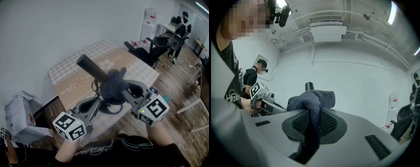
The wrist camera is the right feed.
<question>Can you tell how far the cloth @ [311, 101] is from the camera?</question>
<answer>0.09 metres.</answer>
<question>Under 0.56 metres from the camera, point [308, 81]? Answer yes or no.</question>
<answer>No.</answer>
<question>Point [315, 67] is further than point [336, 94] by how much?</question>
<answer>0.33 metres.</answer>
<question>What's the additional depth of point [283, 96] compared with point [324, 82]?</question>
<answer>0.19 metres.</answer>
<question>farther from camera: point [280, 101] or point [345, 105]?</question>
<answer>Point [280, 101].</answer>
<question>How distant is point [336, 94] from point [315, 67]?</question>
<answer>0.89 metres.</answer>
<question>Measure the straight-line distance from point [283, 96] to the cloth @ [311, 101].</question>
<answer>1.62 metres.</answer>
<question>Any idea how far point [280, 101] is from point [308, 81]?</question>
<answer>1.11 metres.</answer>
